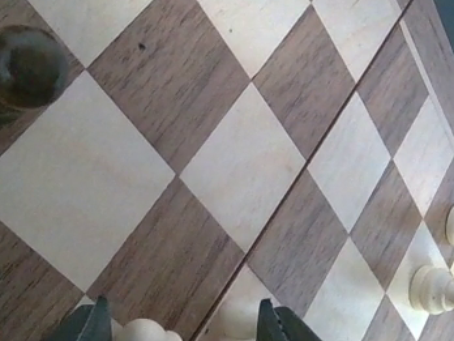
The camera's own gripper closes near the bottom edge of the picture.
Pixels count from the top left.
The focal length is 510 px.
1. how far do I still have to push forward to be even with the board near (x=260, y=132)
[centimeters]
4.2 cm.
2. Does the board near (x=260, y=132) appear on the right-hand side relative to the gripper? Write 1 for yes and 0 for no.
1
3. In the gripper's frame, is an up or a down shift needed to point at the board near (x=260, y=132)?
Up.
